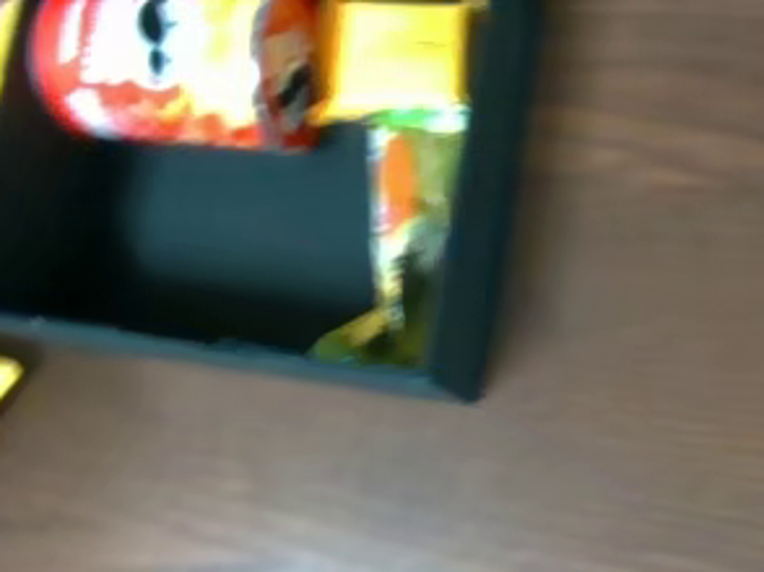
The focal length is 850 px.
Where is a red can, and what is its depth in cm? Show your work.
Pixel: (170, 61)
Edges: (29, 61), (312, 65)
Apparent span = √((312 - 29)² + (65 - 61)²) = 283 px
Physical span ≈ 11.4 cm
Depth = focal length × physical span / apparent span = 850 × 11.4 / 283 = 34.2 cm
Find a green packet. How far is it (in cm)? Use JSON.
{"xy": [414, 162], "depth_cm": 34.3}
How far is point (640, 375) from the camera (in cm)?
34.6
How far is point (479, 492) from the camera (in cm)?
35.1
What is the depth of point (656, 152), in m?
0.360
